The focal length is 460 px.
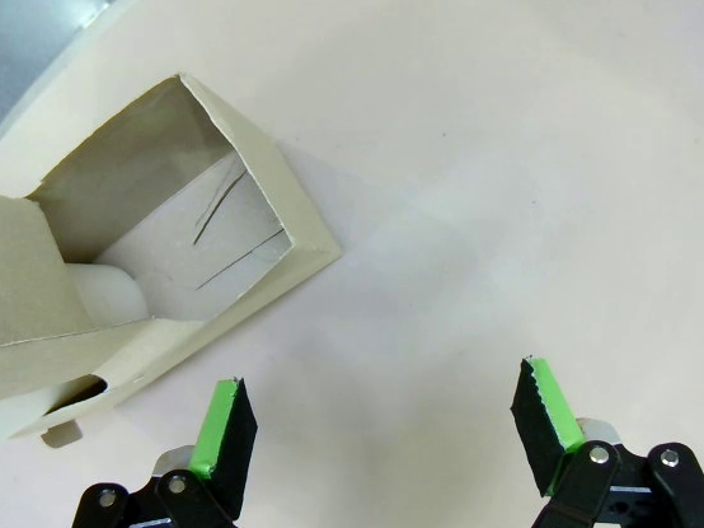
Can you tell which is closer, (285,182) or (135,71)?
(285,182)

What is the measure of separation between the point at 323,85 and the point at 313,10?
5.4cm

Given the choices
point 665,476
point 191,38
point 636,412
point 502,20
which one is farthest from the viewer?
point 191,38

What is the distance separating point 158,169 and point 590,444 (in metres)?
0.224

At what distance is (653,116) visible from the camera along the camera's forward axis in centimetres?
21.8

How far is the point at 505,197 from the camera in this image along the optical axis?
23.0 cm

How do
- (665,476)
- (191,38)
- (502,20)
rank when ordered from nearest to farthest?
(665,476) → (502,20) → (191,38)

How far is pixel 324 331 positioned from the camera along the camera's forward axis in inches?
9.42

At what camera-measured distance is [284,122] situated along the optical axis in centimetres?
25.0

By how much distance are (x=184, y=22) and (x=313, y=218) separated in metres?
0.173

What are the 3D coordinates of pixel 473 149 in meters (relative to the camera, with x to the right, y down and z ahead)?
(0.064, -0.061, 0.233)

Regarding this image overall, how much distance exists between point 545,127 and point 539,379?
163mm

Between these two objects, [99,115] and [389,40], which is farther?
[99,115]

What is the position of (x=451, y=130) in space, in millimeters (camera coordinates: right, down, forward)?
(53, -71, 236)

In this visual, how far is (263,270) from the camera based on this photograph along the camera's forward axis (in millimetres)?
246

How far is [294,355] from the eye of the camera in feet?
0.791

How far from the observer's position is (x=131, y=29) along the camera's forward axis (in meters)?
0.273

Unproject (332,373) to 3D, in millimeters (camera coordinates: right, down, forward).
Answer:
(-10, 57, 237)

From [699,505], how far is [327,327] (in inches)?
7.66

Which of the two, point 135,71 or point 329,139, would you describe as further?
point 135,71

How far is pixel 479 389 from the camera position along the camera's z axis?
22.5cm

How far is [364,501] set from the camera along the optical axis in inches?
9.06

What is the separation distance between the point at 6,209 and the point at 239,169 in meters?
0.132
